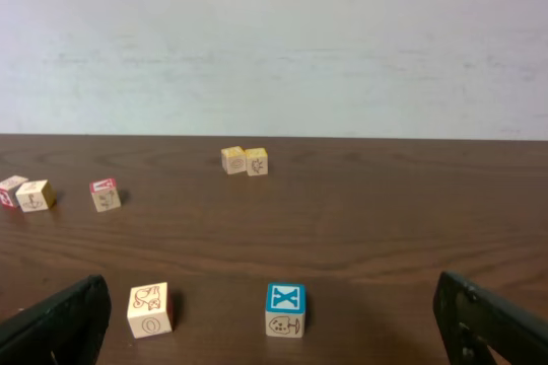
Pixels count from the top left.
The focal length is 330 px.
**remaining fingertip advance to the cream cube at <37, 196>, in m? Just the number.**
0.291

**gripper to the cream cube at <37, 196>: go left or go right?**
left

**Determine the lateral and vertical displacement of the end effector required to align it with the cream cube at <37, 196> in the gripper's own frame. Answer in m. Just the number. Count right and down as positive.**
(-0.288, 0.116)

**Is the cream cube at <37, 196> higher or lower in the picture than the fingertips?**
higher

